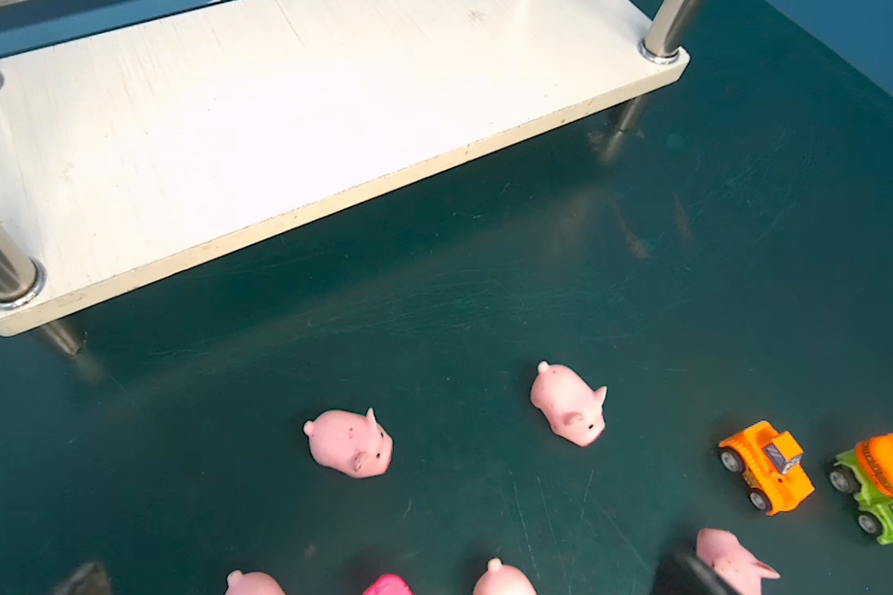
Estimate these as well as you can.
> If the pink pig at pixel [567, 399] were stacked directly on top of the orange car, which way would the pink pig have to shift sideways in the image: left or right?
right
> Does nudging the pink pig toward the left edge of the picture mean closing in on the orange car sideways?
no
